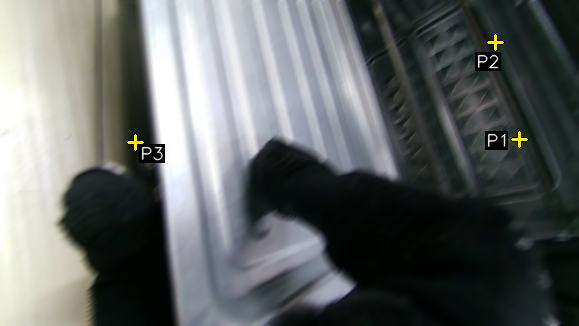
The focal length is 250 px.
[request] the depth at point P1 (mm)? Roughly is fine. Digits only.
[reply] 235
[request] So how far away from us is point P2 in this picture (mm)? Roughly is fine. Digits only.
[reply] 240
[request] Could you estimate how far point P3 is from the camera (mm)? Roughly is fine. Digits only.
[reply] 133
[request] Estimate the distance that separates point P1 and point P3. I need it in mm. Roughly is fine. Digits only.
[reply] 325
